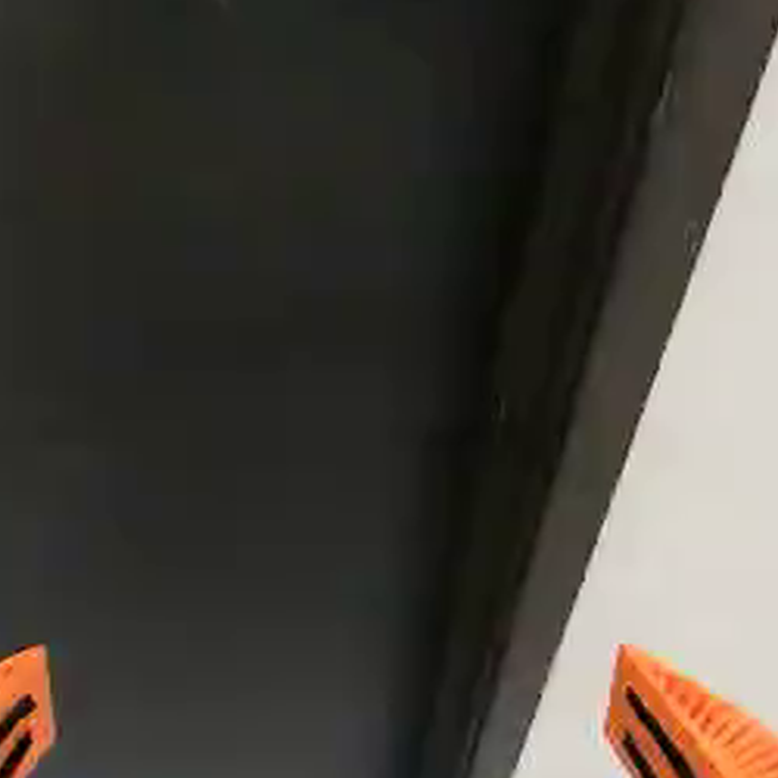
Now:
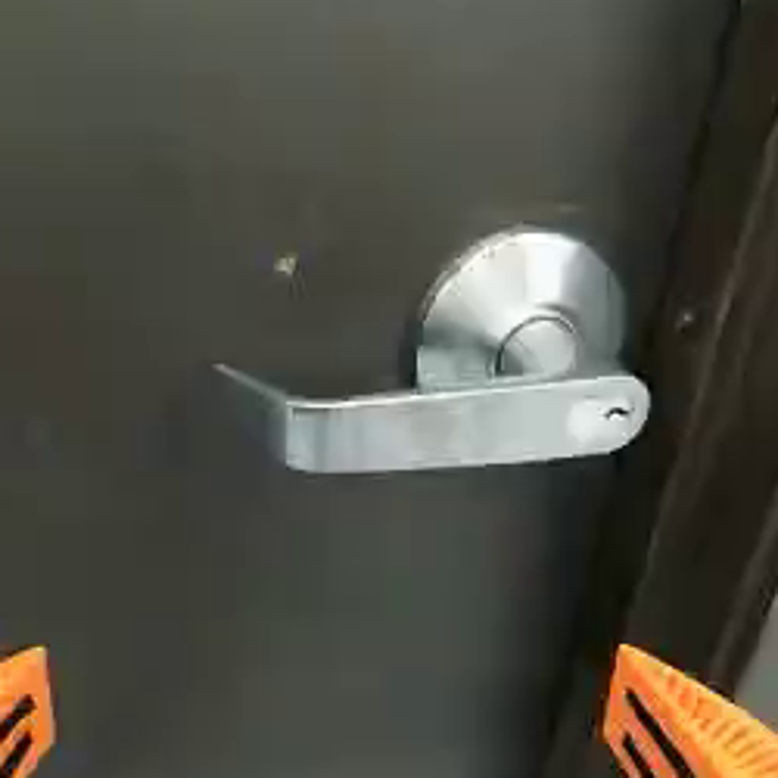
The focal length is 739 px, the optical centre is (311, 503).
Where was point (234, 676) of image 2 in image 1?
[172, 248]
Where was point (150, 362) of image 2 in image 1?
out of view
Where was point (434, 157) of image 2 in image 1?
out of view
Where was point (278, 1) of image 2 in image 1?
out of view
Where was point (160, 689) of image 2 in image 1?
[103, 255]
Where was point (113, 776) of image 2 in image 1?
[69, 350]
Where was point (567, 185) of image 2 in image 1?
out of view
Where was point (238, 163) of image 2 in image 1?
out of view
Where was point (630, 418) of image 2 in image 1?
out of view
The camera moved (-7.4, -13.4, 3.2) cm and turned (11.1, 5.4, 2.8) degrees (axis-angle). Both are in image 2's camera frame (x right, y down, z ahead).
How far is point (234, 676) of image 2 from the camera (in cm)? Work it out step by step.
Same point in image 1: (172, 248)
Lens distortion: small
Without the rotation = (172, 248) rotated by (-11.1, -5.4, -2.8) degrees = (98, 405)
Shift in y = 405 - 676 = -271 px
Pixels from centre = 405 - 503 = -98 px
Depth = (focal length · move down - pixels from centre · move ahead) / shift = (739 · (-13.4) - (-98) · 3.2) / (-271) = (-9902.6 - (-313.6)) / (-271) = -9589 / (-271) = 35.4 cm
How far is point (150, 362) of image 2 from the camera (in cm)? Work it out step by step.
Same point in image 1: out of view, so can't triangulate
Depth ≈ 27.4 cm
